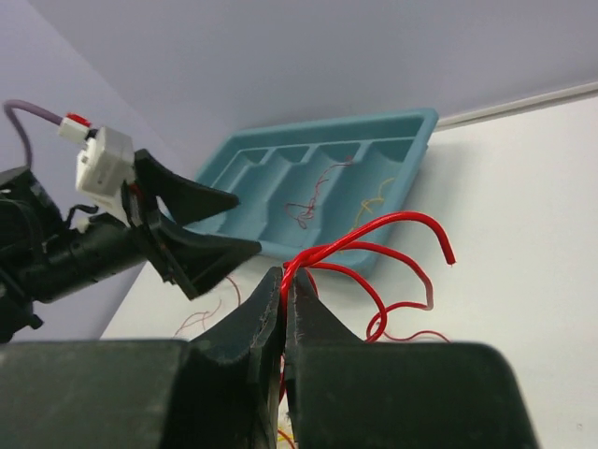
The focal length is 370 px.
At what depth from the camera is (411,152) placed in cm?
51.1

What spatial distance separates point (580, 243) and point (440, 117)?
355 mm

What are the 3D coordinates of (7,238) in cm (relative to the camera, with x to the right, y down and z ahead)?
(-23.9, 0.9, 29.6)

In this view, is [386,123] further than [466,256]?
Yes

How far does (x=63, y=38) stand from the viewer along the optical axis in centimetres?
78.5

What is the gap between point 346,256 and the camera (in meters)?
0.451

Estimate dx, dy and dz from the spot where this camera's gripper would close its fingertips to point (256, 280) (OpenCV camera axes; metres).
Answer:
(-0.072, 0.073, 0.493)

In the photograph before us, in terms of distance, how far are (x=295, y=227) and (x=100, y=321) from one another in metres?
0.496

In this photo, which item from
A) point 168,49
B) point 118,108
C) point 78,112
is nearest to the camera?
point 168,49

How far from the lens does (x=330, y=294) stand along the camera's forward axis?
0.542 m

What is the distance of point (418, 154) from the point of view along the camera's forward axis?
502 millimetres

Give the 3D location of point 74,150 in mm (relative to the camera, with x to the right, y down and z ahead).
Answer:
(-487, -165, 785)

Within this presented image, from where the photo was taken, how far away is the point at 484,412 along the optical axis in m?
0.030

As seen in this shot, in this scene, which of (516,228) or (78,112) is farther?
(78,112)

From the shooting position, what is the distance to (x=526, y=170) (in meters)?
0.510

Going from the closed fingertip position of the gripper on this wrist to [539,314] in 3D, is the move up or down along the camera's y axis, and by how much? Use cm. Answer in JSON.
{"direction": "down", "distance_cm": 7.3}

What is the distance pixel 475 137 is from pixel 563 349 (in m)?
0.364

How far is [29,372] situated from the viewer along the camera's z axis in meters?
0.032

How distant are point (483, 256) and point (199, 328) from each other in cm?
46.0

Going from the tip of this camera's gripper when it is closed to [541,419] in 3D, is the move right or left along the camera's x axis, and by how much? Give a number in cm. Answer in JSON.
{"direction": "right", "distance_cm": 22.4}

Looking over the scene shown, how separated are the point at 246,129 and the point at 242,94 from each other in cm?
8.6

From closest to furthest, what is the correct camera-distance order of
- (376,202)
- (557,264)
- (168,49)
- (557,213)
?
1. (557,264)
2. (557,213)
3. (376,202)
4. (168,49)

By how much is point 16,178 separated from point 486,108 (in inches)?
26.36

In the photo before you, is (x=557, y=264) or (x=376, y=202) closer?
(x=557, y=264)

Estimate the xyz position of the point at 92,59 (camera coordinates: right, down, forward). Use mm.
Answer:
(-469, -377, 820)

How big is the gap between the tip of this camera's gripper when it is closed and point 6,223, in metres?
0.271

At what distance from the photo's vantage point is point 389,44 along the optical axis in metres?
0.607
